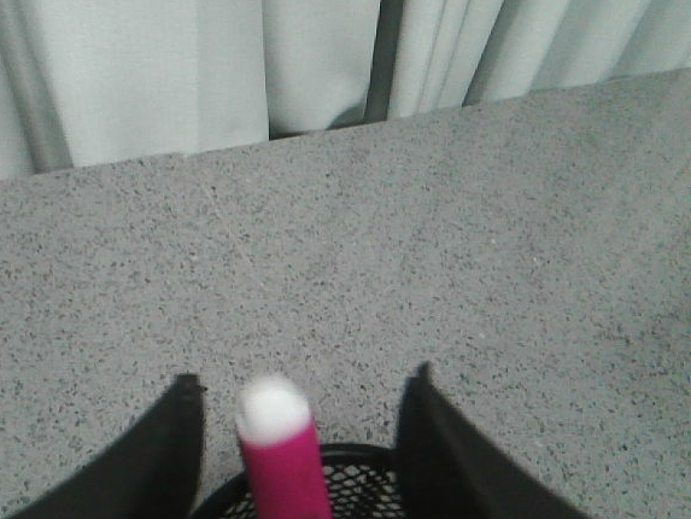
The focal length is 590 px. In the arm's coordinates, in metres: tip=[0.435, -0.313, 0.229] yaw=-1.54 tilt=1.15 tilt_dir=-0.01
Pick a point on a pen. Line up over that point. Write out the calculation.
Pen: pixel (285, 472)
Spot straight below the gripper: (303, 419)
Gap right in the picture ≈ -0.002 m
Gap up in the picture ≈ -0.009 m
Picture right, in the arm's axes = (cos(yaw), sin(yaw)) = (cos(-1.54), sin(-1.54)) = (0.031, -1.000)
Picture up, in the arm's axes = (-sin(yaw), cos(yaw)) = (1.000, 0.031)
Move = gap right × picture right + gap up × picture up = -0.002 × (0.031, -1.000) + (-0.009) × (1.000, 0.031) = (-0.009, 0.002) m
New position = tip + move = (0.435, -0.313) + (-0.009, 0.002) = (0.426, -0.311) m
Distance to move = √((-0.009)² + 0.002²) = 0.009 m
Lined up to begin with (within 0.02 m)? 0.009 < 0.02, so yes
